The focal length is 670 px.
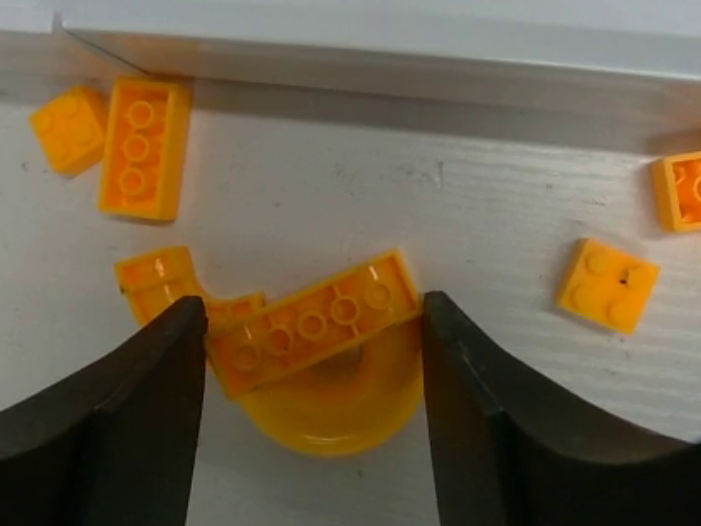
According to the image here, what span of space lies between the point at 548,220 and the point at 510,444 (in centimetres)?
8.7

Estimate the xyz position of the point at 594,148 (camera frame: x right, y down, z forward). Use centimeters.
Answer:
(5.4, -2.5, 14.7)

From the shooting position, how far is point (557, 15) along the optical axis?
0.145m

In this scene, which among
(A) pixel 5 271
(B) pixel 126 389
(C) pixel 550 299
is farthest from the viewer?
(A) pixel 5 271

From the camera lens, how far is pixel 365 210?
0.155m

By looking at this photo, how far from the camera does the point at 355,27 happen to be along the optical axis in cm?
15.2

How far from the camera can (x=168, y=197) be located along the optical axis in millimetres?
156

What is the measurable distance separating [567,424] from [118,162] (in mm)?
120

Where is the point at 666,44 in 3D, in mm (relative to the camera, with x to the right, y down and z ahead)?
(69, -47, 142)

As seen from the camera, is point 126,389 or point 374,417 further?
point 374,417

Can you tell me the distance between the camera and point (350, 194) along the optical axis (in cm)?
15.6

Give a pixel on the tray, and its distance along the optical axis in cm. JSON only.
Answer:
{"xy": [471, 68], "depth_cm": 12.0}

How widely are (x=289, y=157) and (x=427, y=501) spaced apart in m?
0.086

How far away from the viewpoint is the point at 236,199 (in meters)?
0.160

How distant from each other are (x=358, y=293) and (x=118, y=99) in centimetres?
7.2

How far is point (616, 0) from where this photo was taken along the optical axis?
0.143 m

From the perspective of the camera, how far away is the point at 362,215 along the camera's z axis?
15.6 cm

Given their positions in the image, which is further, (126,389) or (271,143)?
(271,143)
